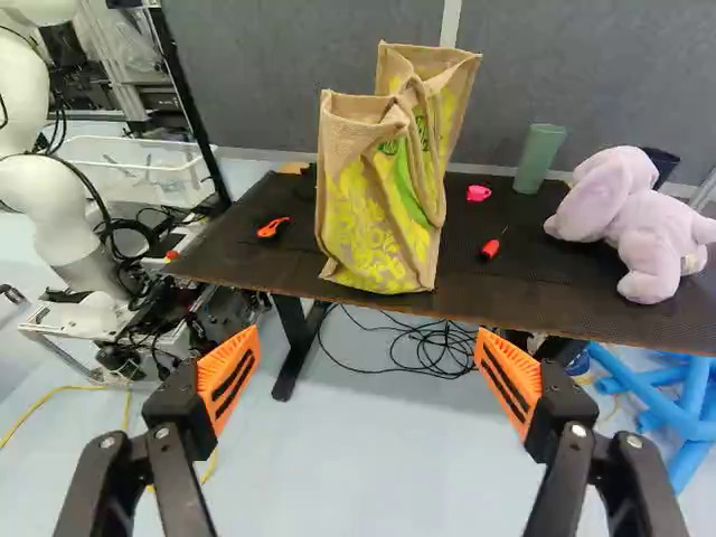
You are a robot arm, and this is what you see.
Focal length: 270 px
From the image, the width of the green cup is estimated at 8 cm.
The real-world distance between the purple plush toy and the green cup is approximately 35 cm.
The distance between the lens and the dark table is 58 cm.
